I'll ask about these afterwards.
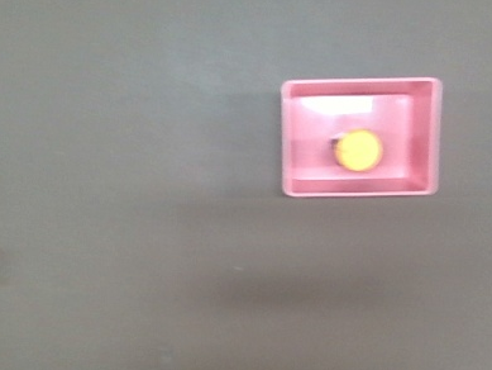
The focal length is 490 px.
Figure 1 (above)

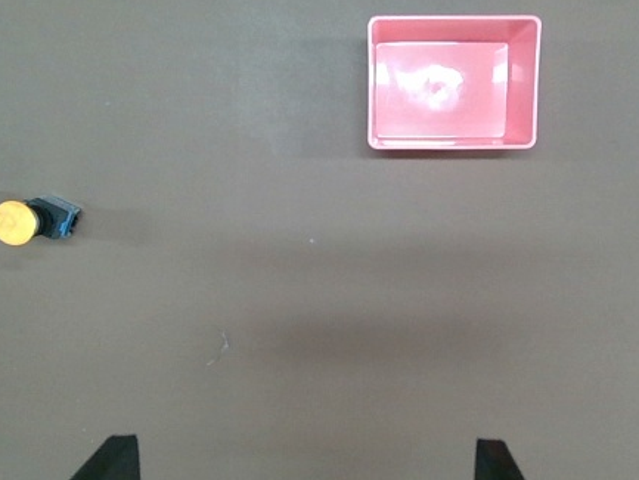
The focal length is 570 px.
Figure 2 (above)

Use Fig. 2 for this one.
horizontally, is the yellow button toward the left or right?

left

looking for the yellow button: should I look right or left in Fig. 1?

right

